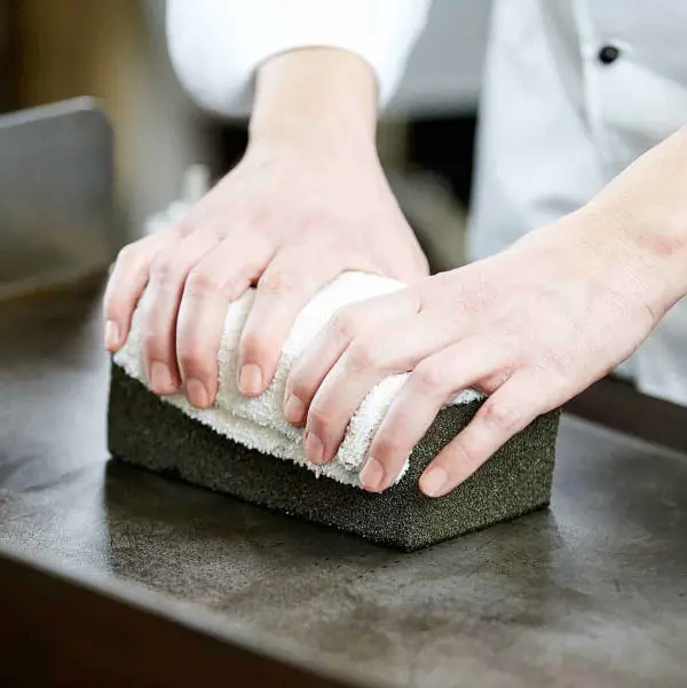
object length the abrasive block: 195 mm
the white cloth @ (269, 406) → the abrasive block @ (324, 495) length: 45 mm
